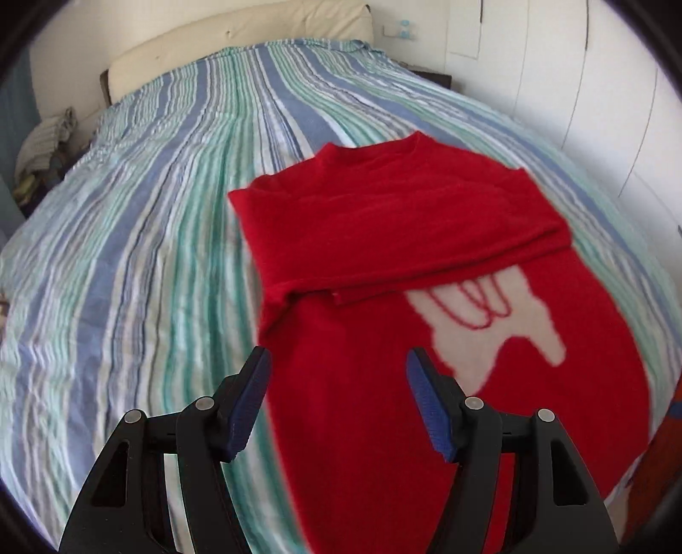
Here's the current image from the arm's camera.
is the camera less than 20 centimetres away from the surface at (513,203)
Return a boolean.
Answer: false
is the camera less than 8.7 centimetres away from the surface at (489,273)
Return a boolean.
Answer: false
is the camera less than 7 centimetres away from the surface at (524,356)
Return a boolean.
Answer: false
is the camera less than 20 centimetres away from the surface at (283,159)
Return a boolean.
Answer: false
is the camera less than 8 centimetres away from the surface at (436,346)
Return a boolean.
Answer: false
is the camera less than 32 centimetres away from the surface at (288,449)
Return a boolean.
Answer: true
